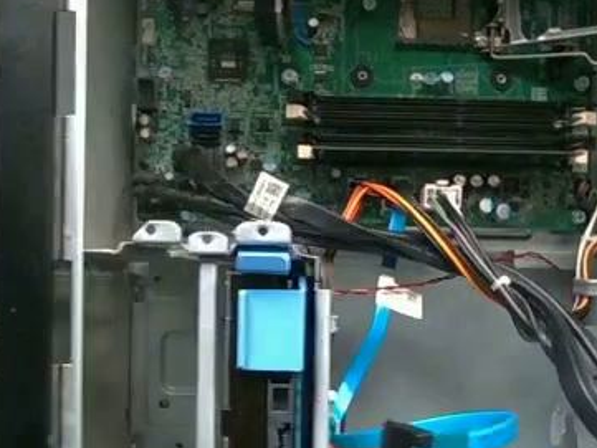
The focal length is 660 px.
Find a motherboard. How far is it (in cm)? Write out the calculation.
Location: (328, 20)
Opposite edges: (140, 42), (589, 59)
Apparent span = √((589 - 140)² + (59 - 42)²) = 449 px
Physical span ≈ 23.8 cm
Distance = focal length × physical span / apparent span = 660 × 23.8 / 449 = 35.0 cm
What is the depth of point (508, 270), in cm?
30.5
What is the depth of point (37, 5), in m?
0.19
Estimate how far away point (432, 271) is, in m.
0.31
